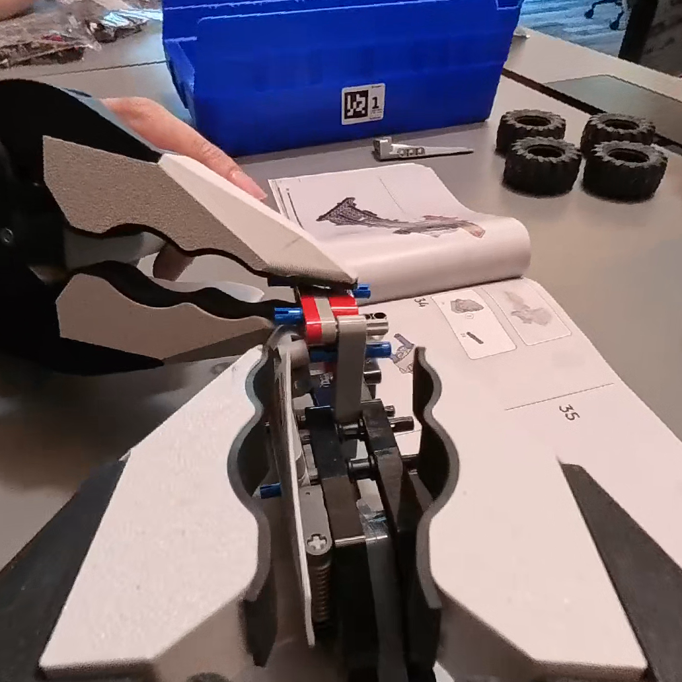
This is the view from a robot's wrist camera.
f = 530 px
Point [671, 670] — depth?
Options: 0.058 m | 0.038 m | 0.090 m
0.058 m
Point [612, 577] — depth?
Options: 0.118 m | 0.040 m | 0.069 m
0.069 m
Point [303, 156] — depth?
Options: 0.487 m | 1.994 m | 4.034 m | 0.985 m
0.487 m
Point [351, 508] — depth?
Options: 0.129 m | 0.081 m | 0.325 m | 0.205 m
0.129 m
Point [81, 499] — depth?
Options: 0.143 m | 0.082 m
0.082 m
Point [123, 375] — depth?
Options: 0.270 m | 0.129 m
0.270 m
